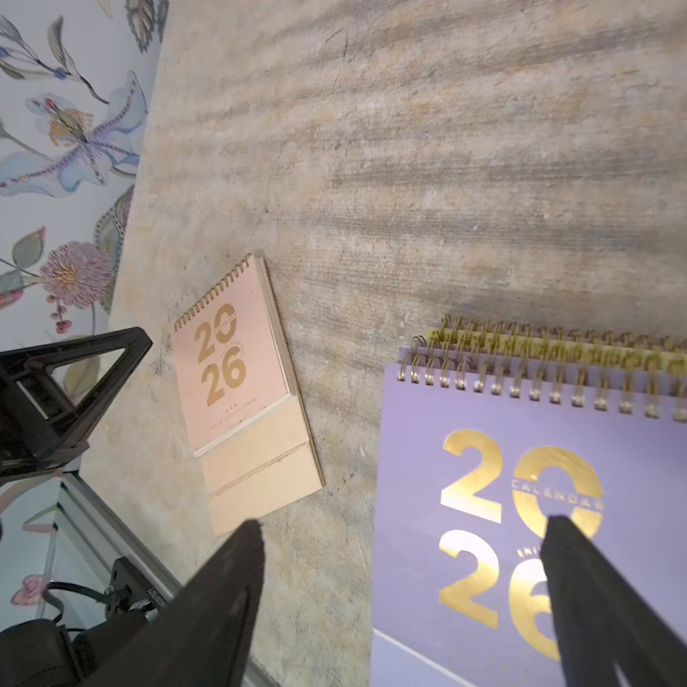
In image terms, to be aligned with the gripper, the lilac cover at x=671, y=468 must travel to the left.
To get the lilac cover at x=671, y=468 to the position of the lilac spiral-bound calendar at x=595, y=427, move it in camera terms 0.021 m left, 0.011 m up and 0.014 m forward.
